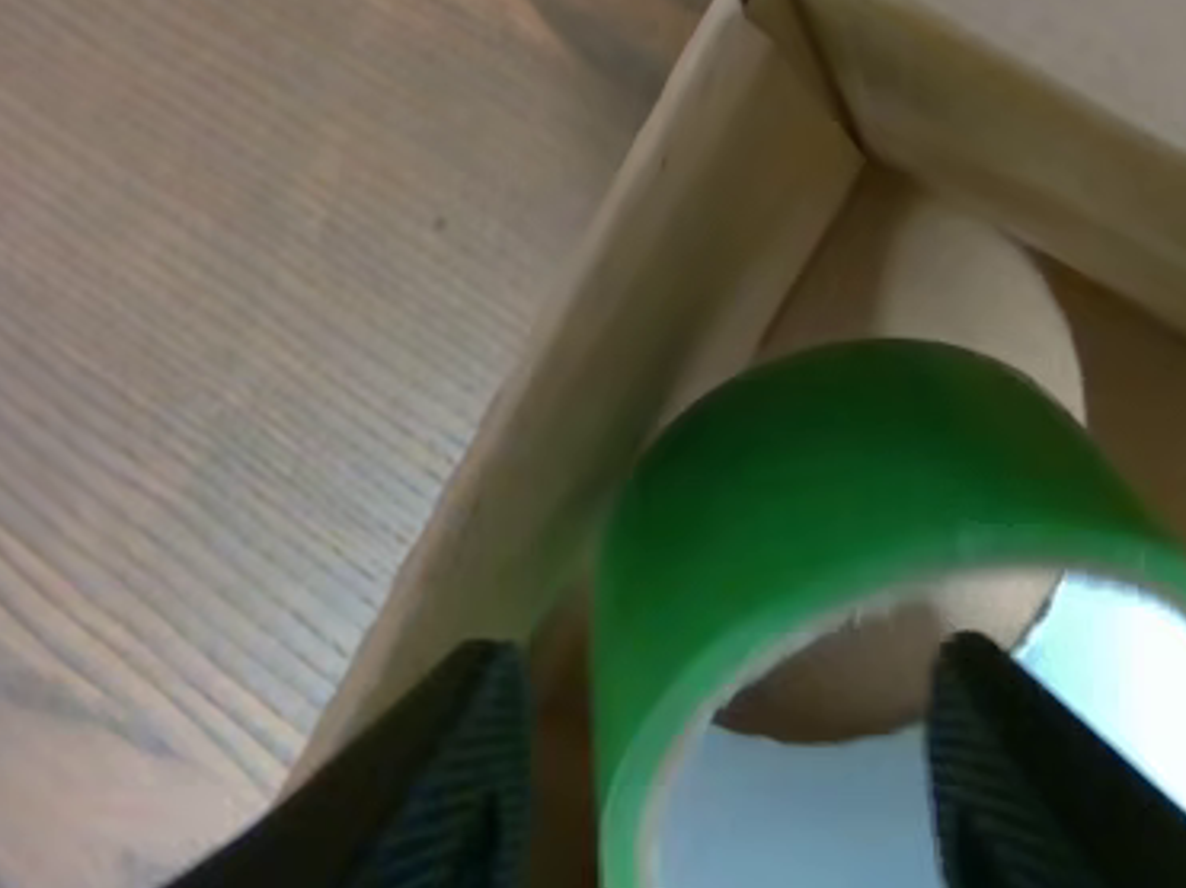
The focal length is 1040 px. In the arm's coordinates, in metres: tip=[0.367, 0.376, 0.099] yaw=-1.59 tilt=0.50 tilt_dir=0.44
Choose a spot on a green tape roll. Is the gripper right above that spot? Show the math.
Green tape roll: at (874, 467)
Where the gripper would land: (755, 668)
Error right in the picture: about 0.011 m
Error up in the picture: about 0.019 m
Picture right, in the arm's axes = (cos(yaw), sin(yaw)) = (cos(-1.59), sin(-1.59)) = (-0.019, -1.000)
Picture up, in the arm's axes = (-sin(yaw), cos(yaw)) = (1.000, -0.019)
Move = error right * picture right + error up * picture up = 0.011 * (-0.019, -1.000) + 0.019 * (1.000, -0.019) = (0.019, -0.011) m
New position = tip + move = (0.367, 0.376) + (0.019, -0.011) = (0.386, 0.365) m
Distance to move = sqrt(0.019^2 + (-0.011)^2) = 0.022 m
Lined up (within 0.02 m)? 0.022 >= 0.02, so no
